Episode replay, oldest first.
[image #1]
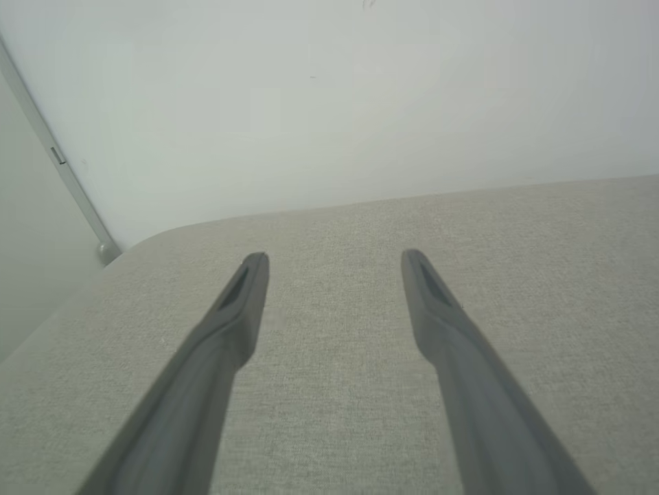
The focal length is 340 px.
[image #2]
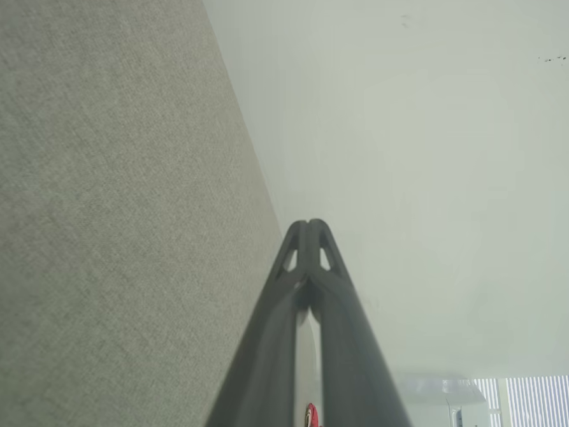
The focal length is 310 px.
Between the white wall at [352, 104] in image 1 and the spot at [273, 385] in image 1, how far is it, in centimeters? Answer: Just about 49.5 cm.
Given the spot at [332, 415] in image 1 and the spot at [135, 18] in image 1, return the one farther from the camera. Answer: The spot at [135, 18] in image 1 is deeper.
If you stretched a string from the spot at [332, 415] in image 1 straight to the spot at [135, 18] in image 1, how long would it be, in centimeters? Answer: I'd say 68.8 cm.
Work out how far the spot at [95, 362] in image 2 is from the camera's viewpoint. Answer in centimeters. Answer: Around 16.7 cm.
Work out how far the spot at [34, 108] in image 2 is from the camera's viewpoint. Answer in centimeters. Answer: That's 14.4 cm.
